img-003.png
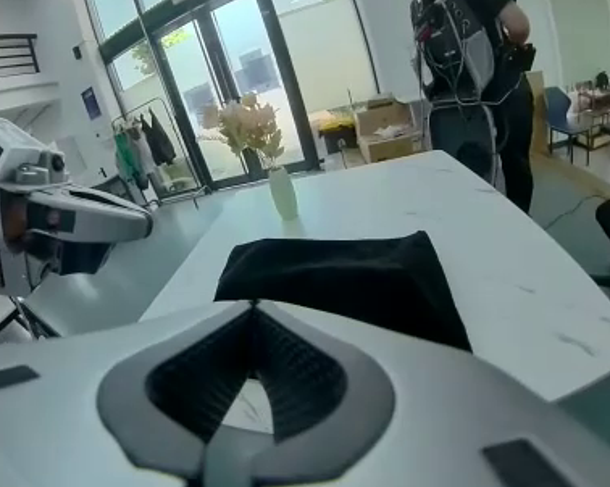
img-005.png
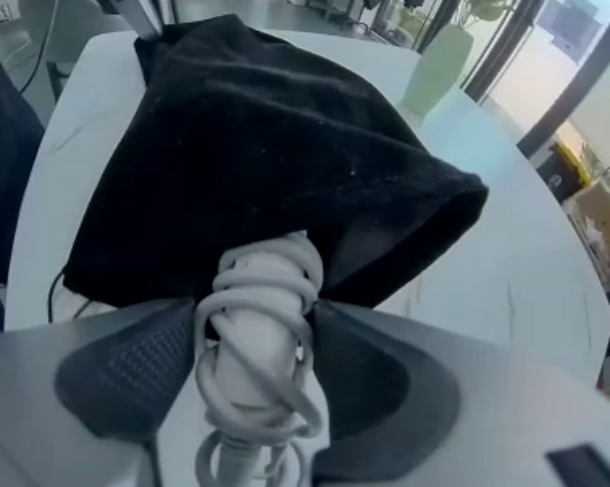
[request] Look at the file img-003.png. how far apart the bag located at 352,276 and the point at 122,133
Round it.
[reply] 3.6 m
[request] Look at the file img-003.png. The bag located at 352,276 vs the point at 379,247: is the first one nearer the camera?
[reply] yes
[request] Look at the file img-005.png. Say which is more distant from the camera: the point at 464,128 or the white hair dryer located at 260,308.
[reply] the point at 464,128
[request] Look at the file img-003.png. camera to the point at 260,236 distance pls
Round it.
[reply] 0.6 m
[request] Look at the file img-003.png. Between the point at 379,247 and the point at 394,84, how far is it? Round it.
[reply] 2.6 m
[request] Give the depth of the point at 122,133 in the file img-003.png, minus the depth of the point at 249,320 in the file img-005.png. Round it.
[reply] 2.4 m
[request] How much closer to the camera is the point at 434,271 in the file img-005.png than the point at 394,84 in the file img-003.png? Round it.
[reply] 2.0 m
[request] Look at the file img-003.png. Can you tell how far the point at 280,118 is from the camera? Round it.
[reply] 2.8 m
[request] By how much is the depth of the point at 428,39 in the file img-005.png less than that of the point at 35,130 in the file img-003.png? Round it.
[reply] 0.4 m
